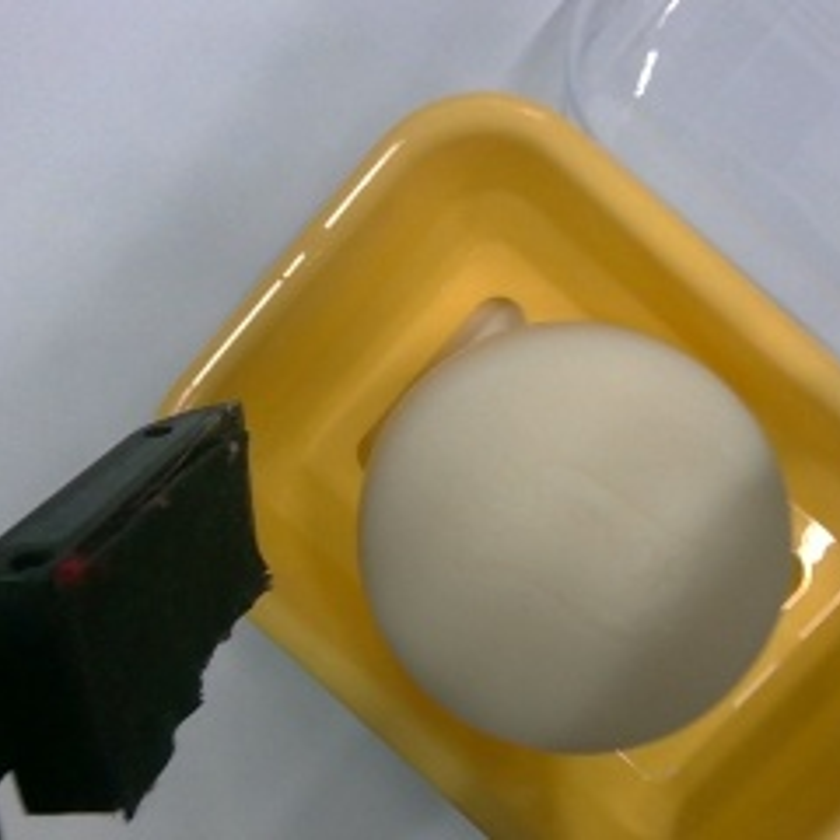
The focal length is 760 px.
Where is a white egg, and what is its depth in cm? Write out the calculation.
Pixel: (575, 533)
Endpoints: (477, 727), (667, 349)
Size in pixels = sqrt((667 - 477)**2 + (727 - 349)**2) = 423 px
Physical size ~ 6.0 cm
Depth = focal length * physical size / size in pixels = 760 * 6.0 / 423 = 10.8 cm
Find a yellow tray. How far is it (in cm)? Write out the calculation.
Pixel: (295, 323)
Endpoints: (399, 752), (787, 315)
Size in pixels = sqrt((787 - 399)**2 + (752 - 315)**2) = 584 px
Physical size ~ 9.4 cm
Depth = focal length * physical size / size in pixels = 760 * 9.4 / 584 = 12.2 cm
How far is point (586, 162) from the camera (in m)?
0.113
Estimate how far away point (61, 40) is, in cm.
15.8
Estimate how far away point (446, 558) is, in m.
0.107
